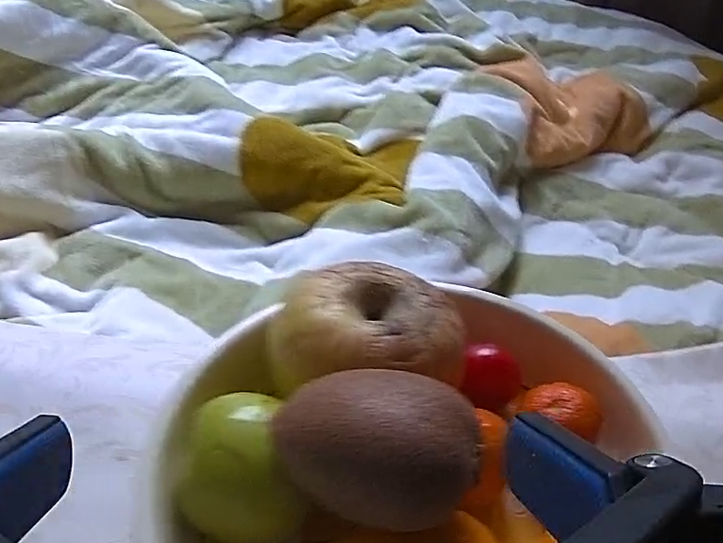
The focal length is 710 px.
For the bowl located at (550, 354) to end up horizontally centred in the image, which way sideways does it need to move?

Left.

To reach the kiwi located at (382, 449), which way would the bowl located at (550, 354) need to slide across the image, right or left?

Left.

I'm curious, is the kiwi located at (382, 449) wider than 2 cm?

Yes.

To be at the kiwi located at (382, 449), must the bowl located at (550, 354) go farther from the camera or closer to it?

Closer.

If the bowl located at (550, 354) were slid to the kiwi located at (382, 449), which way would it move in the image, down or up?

Down.

